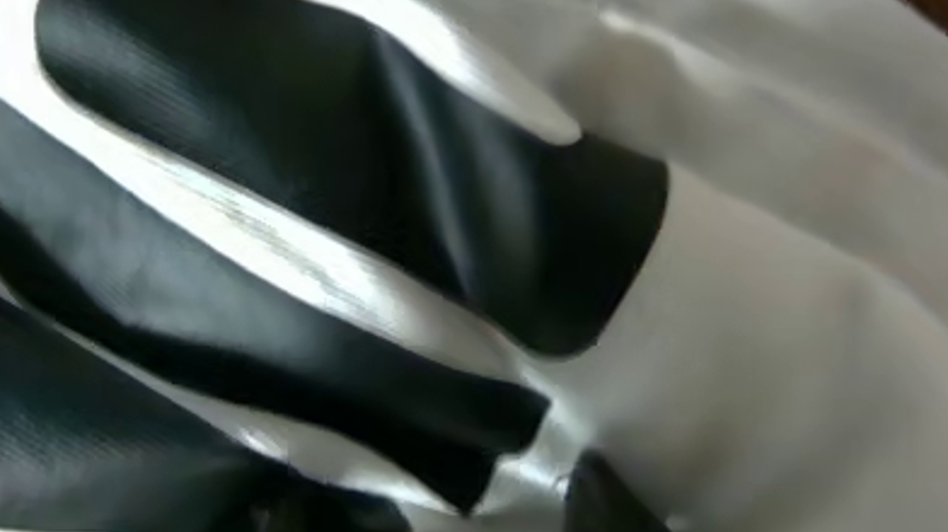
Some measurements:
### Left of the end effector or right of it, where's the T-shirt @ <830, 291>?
right

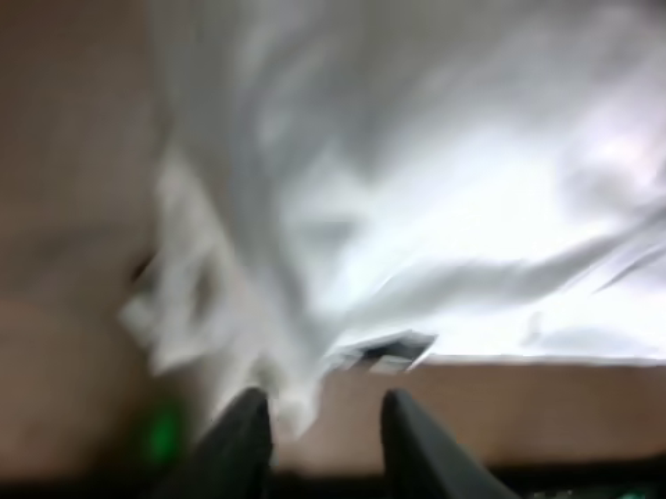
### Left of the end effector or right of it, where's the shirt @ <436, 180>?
right

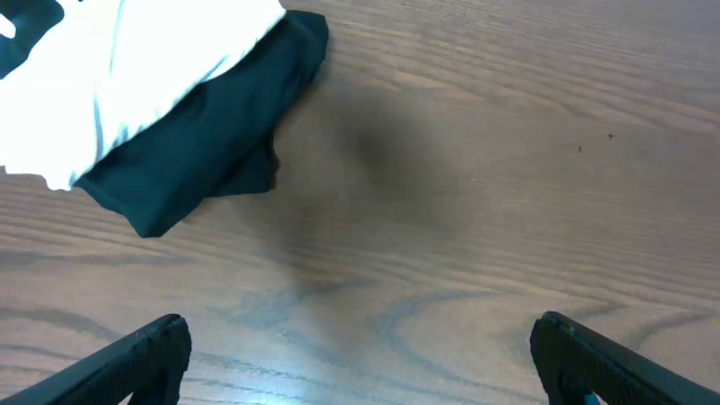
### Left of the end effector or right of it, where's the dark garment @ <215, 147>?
left

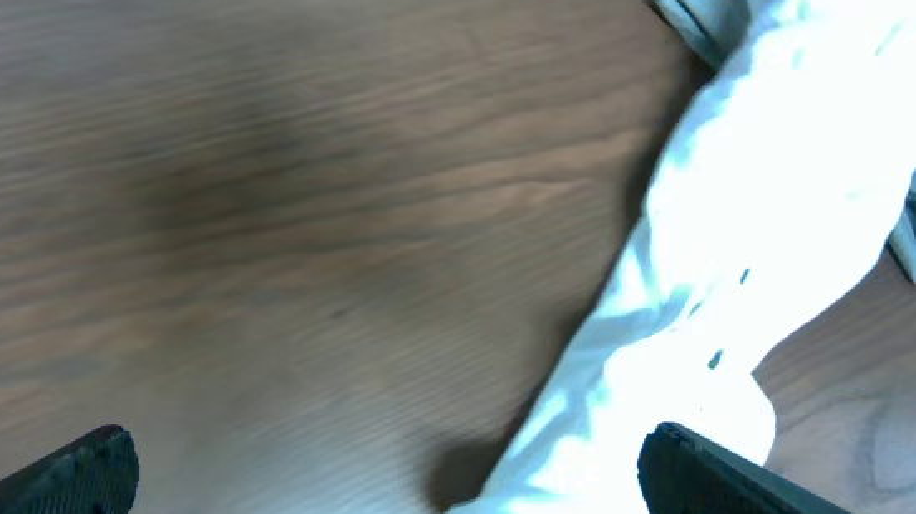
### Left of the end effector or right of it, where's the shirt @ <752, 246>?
right

